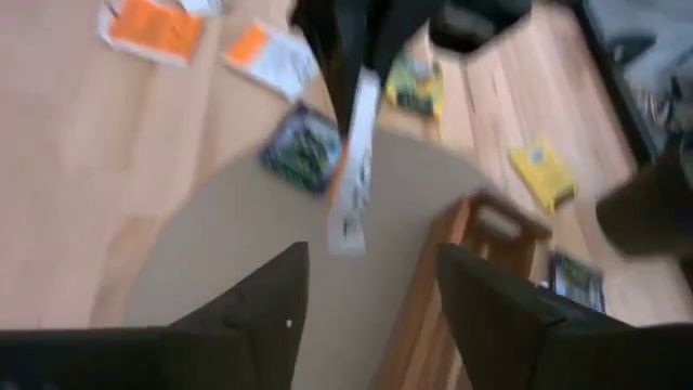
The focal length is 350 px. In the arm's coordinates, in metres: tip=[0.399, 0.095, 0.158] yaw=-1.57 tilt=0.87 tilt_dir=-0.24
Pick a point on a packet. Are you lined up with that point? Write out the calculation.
Packet: pixel (352, 185)
Going straight down, the gripper lands at: (295, 326)
Gap right in the image ≈ -0.010 m (measured in the arm's xy plane; from this camera angle, the point appears right of the landing spot)
Gap up in the image ≈ 0.022 m
Image right, in the arm's axes = (cos(yaw), sin(yaw)) = (cos(-1.57), sin(-1.57)) = (0.001, -1.000)
Image up, in the arm's axes = (-sin(yaw), cos(yaw)) = (1.000, 0.001)
Move = gap right × image right + gap up × image up = -0.010 × (0.001, -1.000) + 0.022 × (1.000, 0.001) = (0.022, 0.010) m
New position = tip + move = (0.399, 0.095) + (0.022, 0.010) = (0.421, 0.105) m
Distance to move = √(0.022² + 0.010²) = 0.024 m
Lined up (within 0.02 m)? 0.024 ≥ 0.02, so no
